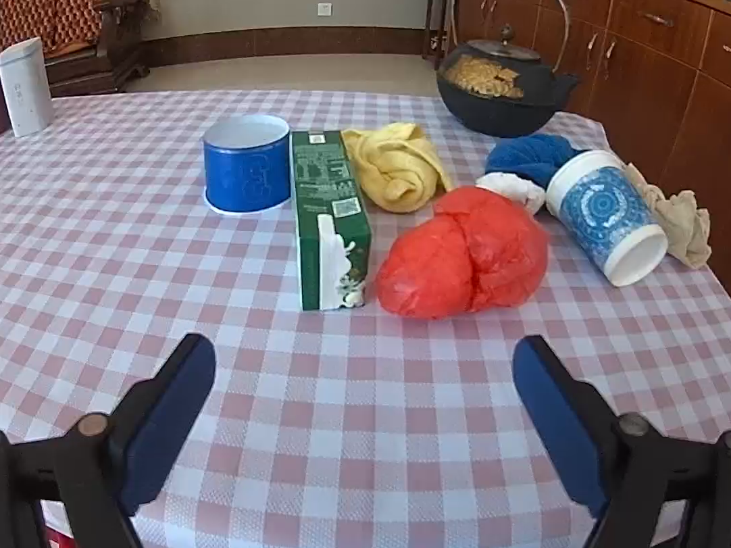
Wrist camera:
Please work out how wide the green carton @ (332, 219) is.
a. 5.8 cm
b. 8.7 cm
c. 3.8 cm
c
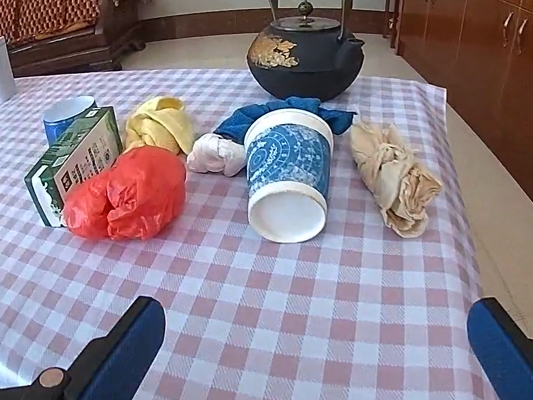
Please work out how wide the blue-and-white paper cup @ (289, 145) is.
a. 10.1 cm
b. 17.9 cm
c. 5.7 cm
c
